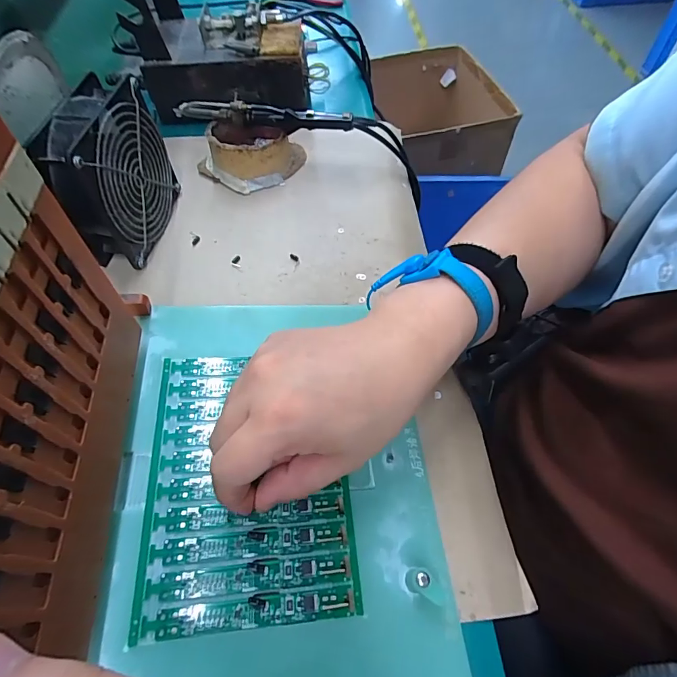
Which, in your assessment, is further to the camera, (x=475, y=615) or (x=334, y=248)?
(x=334, y=248)

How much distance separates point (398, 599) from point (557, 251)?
256mm

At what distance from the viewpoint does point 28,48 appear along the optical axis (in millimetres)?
298

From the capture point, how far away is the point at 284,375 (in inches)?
8.11

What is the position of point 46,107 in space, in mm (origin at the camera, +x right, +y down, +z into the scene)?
(-251, -198, 359)

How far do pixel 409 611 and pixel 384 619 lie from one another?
0.01 meters

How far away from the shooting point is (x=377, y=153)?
1.501 feet

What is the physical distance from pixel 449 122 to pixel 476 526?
5.118 feet

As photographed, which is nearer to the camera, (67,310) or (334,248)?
(67,310)

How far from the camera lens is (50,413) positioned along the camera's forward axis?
0.597 ft

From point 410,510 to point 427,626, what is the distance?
0.06m

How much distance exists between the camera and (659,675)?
0.23 m

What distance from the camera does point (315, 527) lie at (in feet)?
0.82

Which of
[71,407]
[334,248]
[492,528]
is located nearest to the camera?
[71,407]

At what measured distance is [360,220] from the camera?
40.9 centimetres

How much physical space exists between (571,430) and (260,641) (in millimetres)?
241

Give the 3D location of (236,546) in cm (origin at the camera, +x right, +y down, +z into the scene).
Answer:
(-5.8, 11.8, 23.8)

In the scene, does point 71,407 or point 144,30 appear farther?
point 144,30

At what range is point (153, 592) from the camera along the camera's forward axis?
0.728 feet

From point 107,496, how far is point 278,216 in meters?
0.29

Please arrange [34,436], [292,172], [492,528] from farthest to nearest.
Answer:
[292,172] > [492,528] > [34,436]

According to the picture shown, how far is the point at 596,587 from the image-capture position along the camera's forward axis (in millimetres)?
262

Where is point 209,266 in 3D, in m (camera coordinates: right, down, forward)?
(-0.120, -0.067, 0.389)
